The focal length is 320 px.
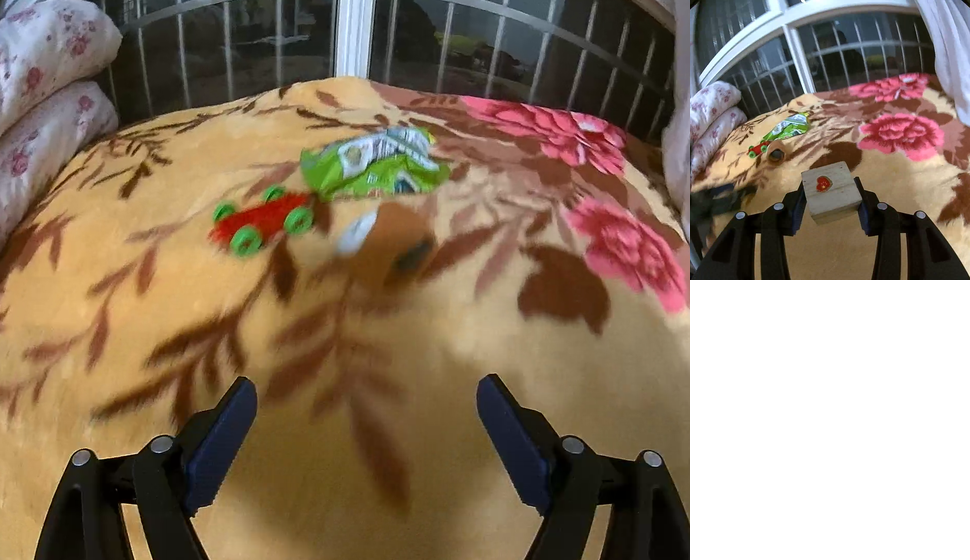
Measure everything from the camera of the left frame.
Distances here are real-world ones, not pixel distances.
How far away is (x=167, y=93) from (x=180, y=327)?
0.675 m

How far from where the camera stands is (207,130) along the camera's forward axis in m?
0.362

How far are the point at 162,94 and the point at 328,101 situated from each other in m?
0.452

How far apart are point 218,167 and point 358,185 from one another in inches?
6.06

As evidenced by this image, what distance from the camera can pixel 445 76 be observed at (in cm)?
54.0

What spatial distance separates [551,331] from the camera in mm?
178

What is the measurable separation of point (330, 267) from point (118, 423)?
0.514ft

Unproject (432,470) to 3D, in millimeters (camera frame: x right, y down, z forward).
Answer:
(36, 80, 112)

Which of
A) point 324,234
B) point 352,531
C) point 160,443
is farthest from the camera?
point 324,234

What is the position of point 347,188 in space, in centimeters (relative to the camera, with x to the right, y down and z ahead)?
(0.2, -7.0, 23.7)

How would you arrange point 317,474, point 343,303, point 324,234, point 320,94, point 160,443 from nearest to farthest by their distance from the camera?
point 160,443
point 317,474
point 343,303
point 324,234
point 320,94

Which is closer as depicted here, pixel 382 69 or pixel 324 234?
pixel 324 234

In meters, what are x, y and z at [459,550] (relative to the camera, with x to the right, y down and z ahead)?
(0.042, 0.105, 0.083)

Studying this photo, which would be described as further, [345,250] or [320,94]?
[320,94]

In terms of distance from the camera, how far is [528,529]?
0.283 feet

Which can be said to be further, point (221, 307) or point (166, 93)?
point (166, 93)

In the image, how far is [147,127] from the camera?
38.8 cm

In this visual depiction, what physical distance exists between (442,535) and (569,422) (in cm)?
9.9

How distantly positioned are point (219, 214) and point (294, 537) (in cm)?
18.9

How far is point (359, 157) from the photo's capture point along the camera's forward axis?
0.221 metres

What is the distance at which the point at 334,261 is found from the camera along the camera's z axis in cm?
20.6

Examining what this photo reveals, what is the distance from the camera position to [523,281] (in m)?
0.205

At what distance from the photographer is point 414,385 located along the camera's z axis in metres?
0.151
